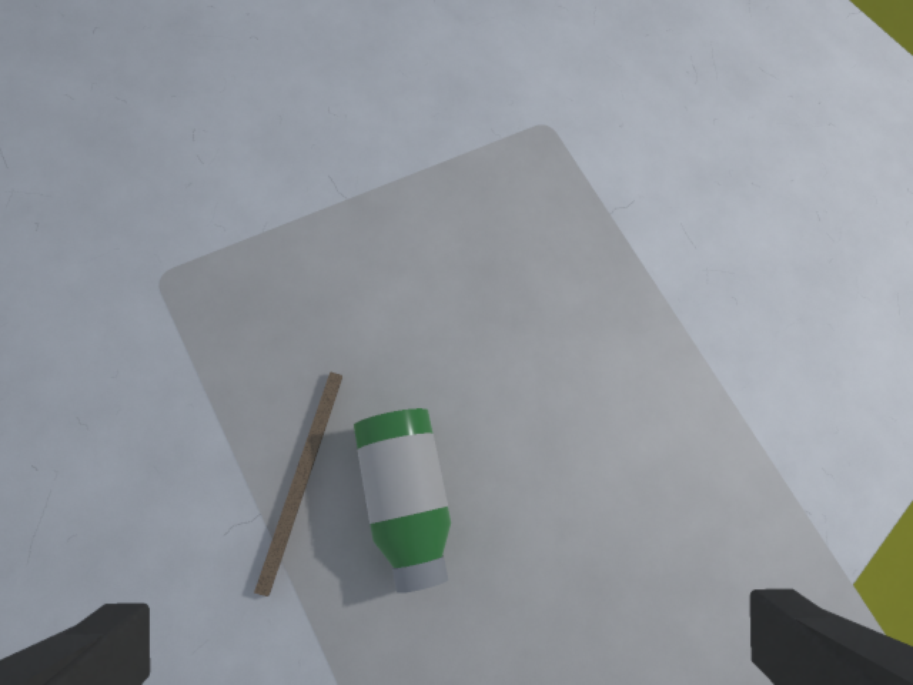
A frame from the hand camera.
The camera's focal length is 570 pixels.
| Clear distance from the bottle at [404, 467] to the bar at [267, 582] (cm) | 2 cm |
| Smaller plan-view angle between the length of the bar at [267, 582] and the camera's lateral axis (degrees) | 75 degrees |
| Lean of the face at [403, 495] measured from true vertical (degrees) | 82 degrees |
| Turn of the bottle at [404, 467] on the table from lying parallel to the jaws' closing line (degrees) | 79 degrees |
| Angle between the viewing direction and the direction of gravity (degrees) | 19 degrees |
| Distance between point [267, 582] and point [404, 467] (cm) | 10 cm |
